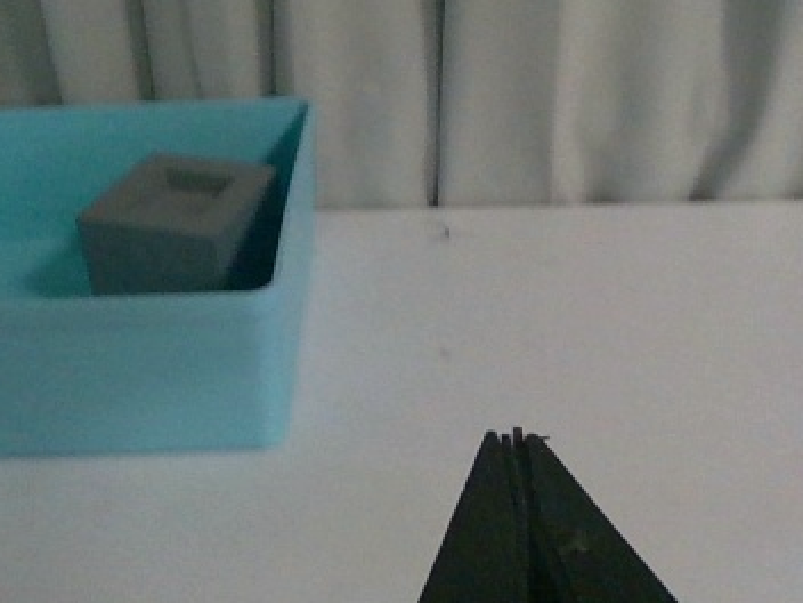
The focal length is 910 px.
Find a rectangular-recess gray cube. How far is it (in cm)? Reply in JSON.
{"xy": [169, 227], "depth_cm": 50.2}
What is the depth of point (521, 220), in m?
0.679
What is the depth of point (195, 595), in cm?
40.2
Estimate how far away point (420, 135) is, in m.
0.665
